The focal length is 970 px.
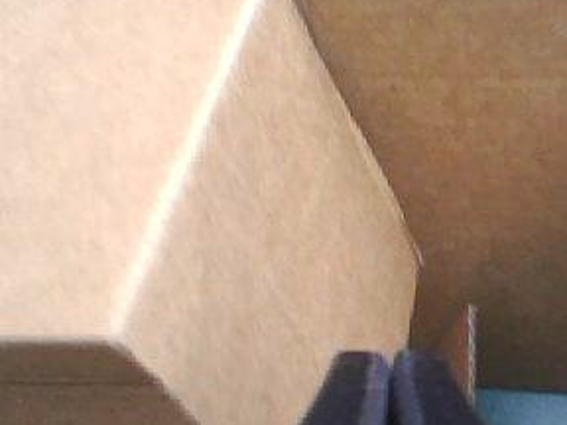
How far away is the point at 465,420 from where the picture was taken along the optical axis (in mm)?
99

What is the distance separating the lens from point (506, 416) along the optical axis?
12.89 inches

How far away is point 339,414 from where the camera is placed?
100 millimetres

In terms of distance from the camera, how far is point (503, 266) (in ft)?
0.894

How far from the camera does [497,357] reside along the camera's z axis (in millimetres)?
315

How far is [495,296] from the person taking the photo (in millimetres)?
285
